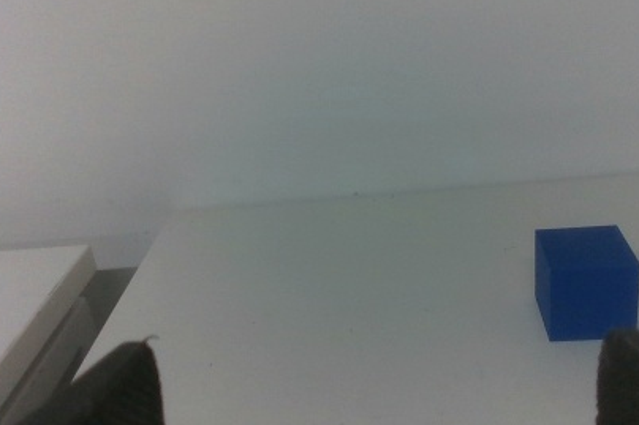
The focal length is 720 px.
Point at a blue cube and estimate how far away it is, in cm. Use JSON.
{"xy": [586, 282], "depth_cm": 40.0}
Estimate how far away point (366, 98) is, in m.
0.60
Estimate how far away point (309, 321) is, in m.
0.47
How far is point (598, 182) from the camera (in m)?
0.62
